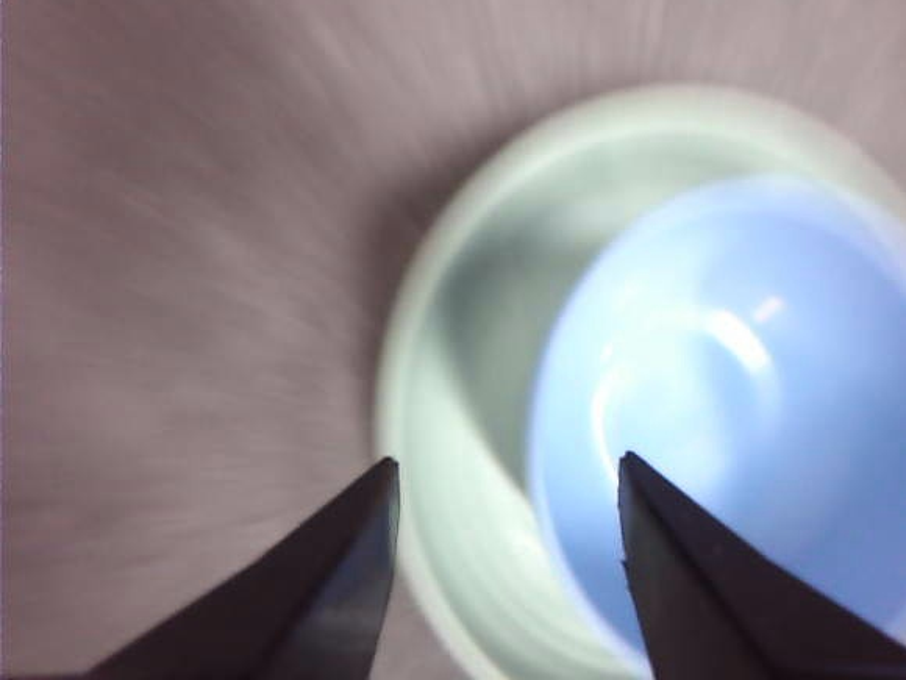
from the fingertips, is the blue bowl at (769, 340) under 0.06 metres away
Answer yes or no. No
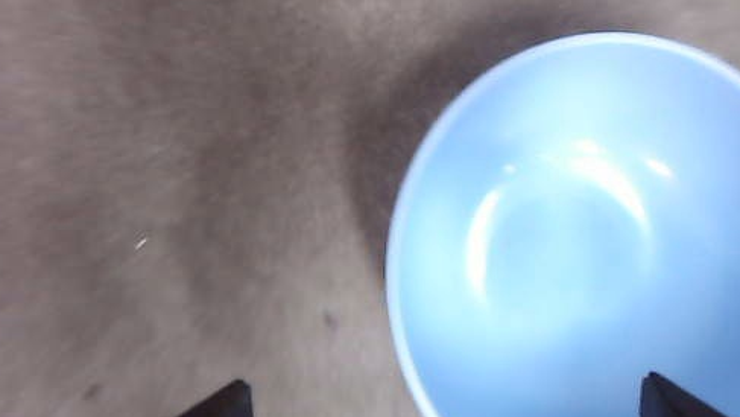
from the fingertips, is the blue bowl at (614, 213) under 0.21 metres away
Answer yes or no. Yes
